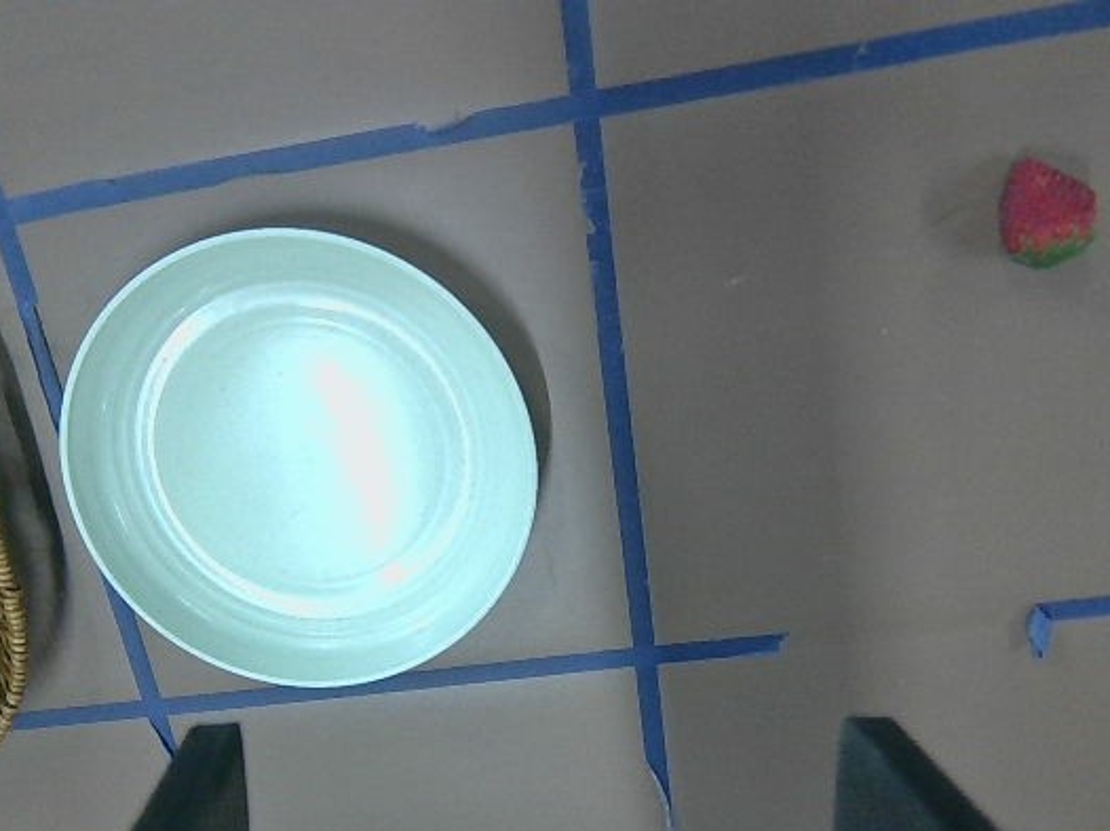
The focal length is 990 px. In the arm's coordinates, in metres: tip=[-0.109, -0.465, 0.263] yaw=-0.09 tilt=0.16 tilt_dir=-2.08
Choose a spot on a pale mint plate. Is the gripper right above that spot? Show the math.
Pale mint plate: at (298, 448)
Spot straight below the gripper: (550, 377)
Error right in the image: about -0.106 m
Error up in the image: about -0.029 m
Image right, in the arm's axes = (cos(yaw), sin(yaw)) = (cos(-0.09), sin(-0.09)) = (0.996, -0.090)
Image up, in the arm's axes = (-sin(yaw), cos(yaw)) = (0.090, 0.996)
Move = error right * image right + error up * image up = -0.106 * (0.996, -0.090) + (-0.029) * (0.090, 0.996) = (-0.108, -0.019) m
Goal = tip + move = (-0.109, -0.465) + (-0.108, -0.019) = (-0.217, -0.484) m
Length of the move = sqrt((-0.108)^2 + (-0.019)^2) = 0.110 m
Lined up (within 0.02 m)? 0.110 >= 0.02, so no
